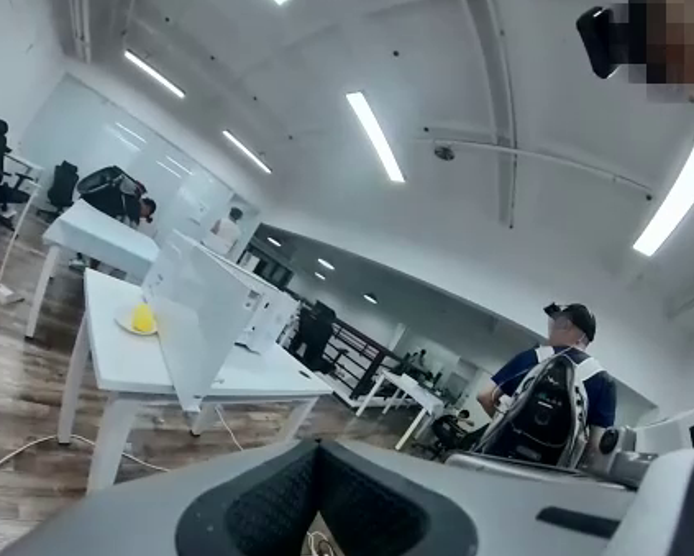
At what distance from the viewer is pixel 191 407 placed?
0.33 metres

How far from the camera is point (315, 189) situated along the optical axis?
5400mm

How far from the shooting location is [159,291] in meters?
0.58

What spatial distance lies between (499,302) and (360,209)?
2.83 metres

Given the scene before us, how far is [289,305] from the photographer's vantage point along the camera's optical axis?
2.923 feet

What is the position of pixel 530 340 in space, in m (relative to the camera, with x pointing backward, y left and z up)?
(-3.859, -3.293, -0.982)

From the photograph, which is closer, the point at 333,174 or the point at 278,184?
the point at 333,174

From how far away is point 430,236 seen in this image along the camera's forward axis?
379.4cm

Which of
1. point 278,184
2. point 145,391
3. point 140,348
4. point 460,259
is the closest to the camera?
point 145,391

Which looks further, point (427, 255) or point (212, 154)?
point (212, 154)

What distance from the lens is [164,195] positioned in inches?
169.04

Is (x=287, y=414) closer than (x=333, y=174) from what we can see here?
Yes

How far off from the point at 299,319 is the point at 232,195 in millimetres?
4313

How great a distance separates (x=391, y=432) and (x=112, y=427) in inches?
140.98

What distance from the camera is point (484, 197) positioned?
3.28 meters

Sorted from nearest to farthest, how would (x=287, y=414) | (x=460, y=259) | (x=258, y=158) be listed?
1. (x=287, y=414)
2. (x=460, y=259)
3. (x=258, y=158)

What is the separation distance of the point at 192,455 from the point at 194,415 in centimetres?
35.0

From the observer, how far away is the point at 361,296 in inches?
218.59

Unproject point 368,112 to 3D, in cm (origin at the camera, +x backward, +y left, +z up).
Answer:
(-219.4, -22.5, 156.3)

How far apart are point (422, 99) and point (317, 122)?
2035 millimetres

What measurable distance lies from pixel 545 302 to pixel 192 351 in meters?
3.66

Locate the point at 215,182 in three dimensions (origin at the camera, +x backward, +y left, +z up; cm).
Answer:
(-508.7, 288.1, 224.5)

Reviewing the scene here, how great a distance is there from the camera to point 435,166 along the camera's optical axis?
3.40m
